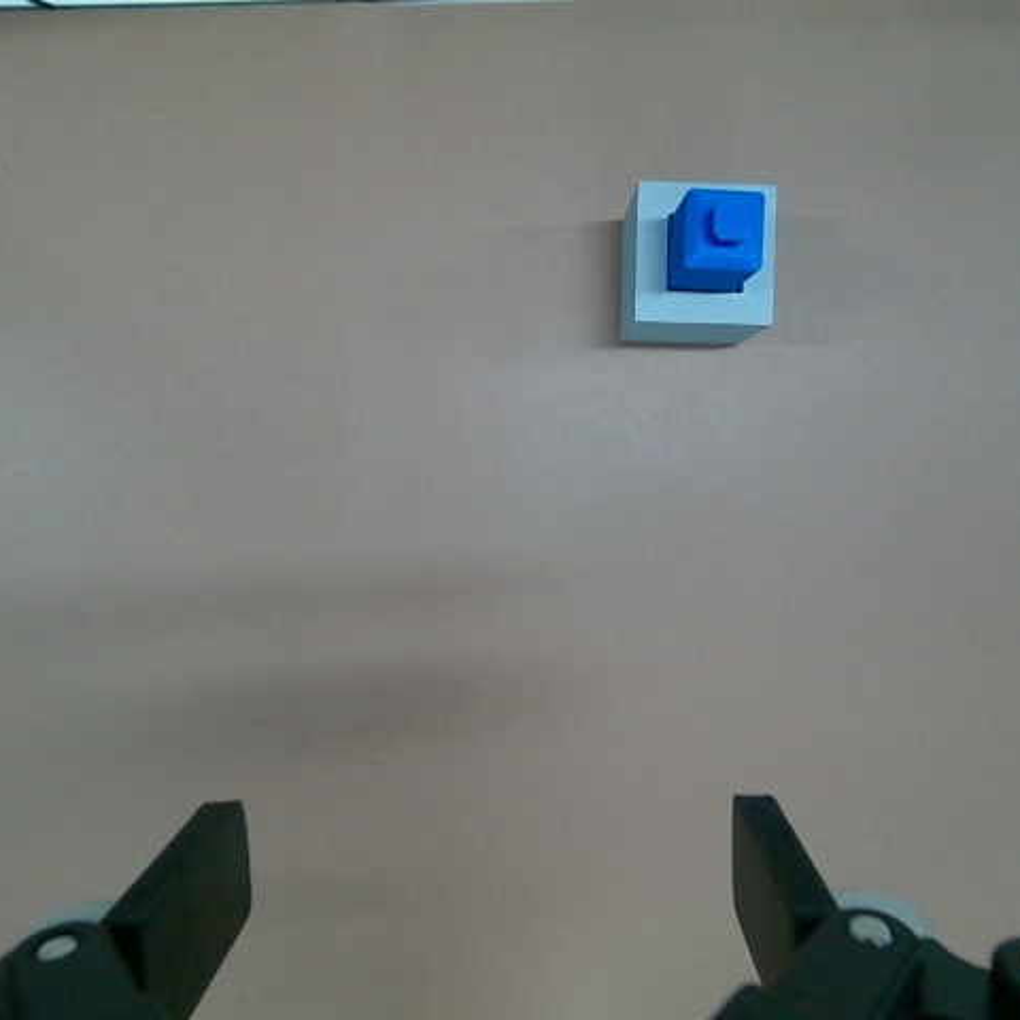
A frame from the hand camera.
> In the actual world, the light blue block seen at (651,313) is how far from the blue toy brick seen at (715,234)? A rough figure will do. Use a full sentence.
The distance separating the light blue block seen at (651,313) and the blue toy brick seen at (715,234) is roughly 74 millimeters.
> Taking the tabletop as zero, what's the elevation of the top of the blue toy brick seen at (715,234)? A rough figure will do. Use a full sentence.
The top of the blue toy brick seen at (715,234) is 133 millimeters above the tabletop.
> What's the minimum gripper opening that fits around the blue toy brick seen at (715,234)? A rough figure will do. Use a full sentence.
To fit around the blue toy brick seen at (715,234), the fingers should spread 54 millimeters.
